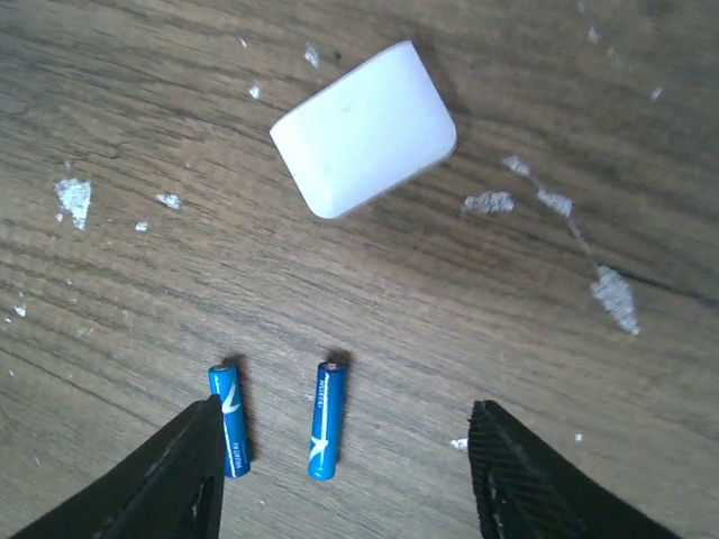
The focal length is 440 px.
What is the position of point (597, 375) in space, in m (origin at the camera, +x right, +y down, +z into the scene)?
(0.078, 0.035, 0.142)

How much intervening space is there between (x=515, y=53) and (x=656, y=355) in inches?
4.13

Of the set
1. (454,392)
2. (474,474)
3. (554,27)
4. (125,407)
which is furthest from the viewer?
(125,407)

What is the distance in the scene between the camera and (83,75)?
168mm

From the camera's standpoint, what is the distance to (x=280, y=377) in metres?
0.167

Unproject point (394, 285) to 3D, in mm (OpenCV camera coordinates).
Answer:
(13, 6, 153)

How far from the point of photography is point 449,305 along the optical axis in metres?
0.149

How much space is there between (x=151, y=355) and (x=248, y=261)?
0.198 ft

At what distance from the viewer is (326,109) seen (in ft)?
0.455

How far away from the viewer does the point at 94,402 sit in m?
0.188

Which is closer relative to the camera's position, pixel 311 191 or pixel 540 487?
pixel 540 487

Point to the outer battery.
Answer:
[229,419]

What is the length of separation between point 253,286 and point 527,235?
98 mm

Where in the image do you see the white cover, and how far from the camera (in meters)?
[363, 129], 0.138 meters

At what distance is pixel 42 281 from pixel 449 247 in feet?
0.559

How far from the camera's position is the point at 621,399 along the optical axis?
14.2cm

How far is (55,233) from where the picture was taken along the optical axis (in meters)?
0.180

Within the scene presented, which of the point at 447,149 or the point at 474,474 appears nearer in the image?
the point at 474,474

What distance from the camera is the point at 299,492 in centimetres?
17.2

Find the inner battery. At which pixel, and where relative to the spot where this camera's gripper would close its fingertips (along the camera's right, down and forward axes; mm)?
[325, 421], offset (-13, 19, 60)
